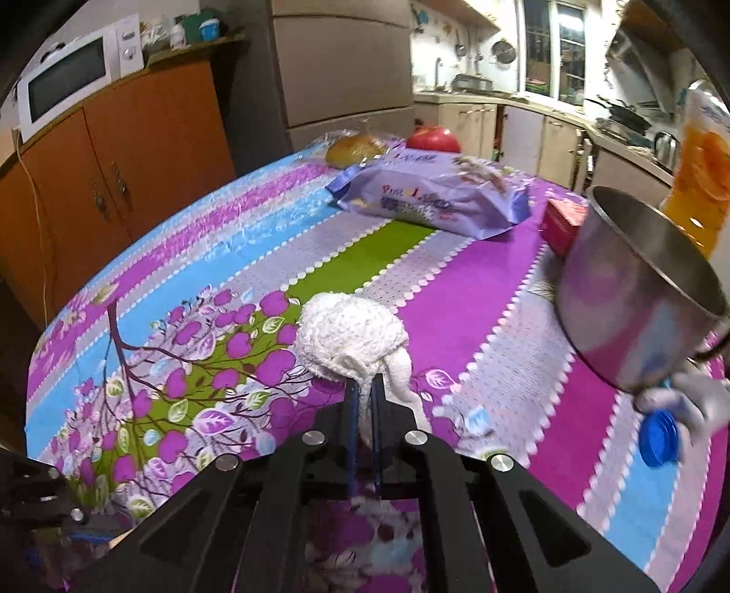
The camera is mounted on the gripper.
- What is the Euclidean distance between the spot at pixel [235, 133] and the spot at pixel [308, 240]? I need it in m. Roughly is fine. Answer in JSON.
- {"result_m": 0.87}
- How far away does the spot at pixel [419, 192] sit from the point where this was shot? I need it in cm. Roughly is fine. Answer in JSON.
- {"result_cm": 23}
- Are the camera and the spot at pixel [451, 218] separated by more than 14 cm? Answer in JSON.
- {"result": true}
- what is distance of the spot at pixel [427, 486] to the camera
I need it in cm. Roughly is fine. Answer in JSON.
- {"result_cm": 6}
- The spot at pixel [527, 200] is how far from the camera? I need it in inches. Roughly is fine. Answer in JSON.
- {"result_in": 8}
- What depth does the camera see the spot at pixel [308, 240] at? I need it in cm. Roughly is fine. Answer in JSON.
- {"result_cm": 26}
